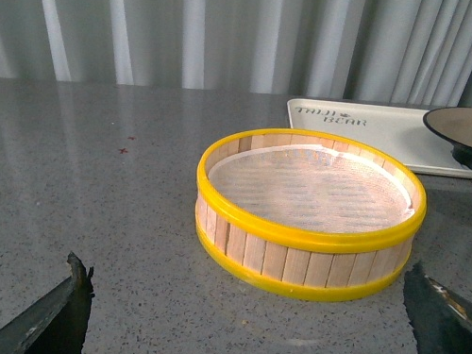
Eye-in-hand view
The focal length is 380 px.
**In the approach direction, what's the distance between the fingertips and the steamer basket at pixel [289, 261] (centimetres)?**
Around 15.6 cm to go.

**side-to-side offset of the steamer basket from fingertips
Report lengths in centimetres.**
Looks like 5.3 cm right.

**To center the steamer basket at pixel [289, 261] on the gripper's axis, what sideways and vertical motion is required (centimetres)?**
Move 5.3 cm right and 11.6 cm down.

